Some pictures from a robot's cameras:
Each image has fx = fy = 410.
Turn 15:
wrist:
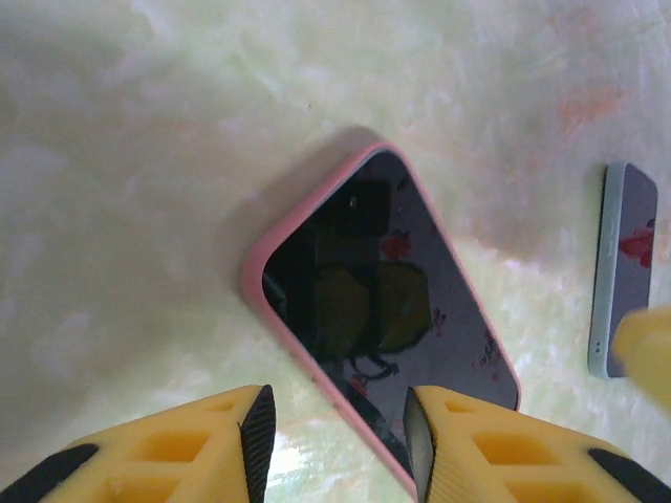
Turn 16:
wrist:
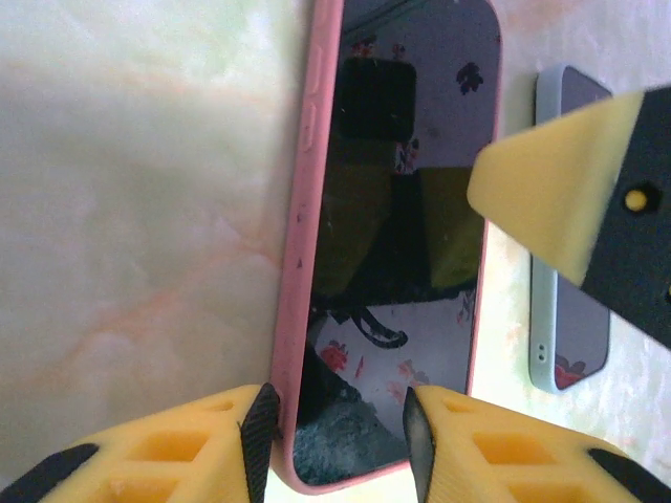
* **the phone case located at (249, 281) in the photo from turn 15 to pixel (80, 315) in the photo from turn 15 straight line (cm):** 4
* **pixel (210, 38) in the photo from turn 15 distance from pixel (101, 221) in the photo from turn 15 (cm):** 6
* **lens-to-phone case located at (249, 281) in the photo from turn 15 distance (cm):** 12
